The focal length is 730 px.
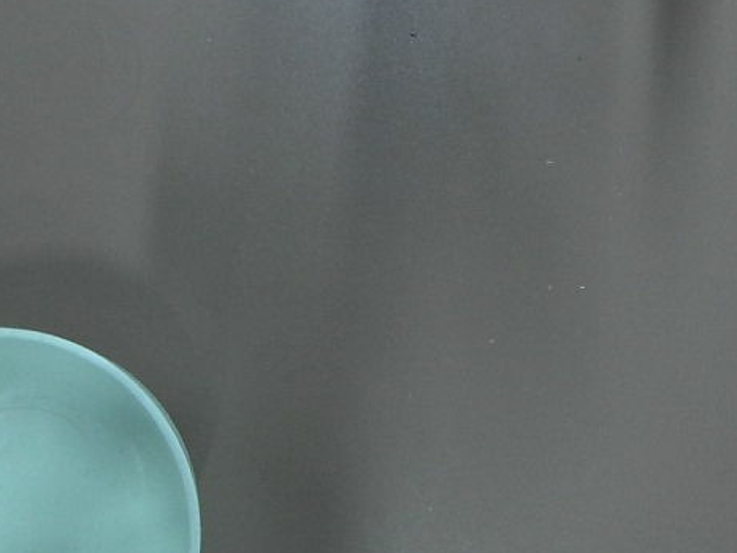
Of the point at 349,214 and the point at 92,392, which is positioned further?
the point at 349,214

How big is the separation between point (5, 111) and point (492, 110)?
0.662ft

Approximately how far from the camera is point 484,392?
30.0 centimetres

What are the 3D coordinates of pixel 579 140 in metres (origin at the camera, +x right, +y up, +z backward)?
(0.087, 0.057, -0.304)

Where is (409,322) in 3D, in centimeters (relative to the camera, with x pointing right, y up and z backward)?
(1.7, -1.9, -30.0)

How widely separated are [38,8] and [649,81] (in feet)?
0.843

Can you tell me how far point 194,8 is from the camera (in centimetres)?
30.0

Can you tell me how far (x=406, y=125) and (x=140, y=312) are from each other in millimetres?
133

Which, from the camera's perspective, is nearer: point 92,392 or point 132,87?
point 92,392

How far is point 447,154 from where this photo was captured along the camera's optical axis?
30.2cm

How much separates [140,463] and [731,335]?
0.242 metres

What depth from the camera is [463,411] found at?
0.300 m

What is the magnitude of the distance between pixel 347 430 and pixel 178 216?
11.1cm

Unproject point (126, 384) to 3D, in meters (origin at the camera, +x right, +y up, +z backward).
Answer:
(-0.080, -0.036, -0.241)

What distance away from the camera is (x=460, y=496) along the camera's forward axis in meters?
0.299

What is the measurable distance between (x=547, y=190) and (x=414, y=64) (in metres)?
0.076

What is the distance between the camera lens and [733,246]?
1.001 ft

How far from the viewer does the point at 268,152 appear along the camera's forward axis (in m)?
0.300

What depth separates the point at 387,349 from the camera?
0.982ft

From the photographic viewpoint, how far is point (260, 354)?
0.298 metres
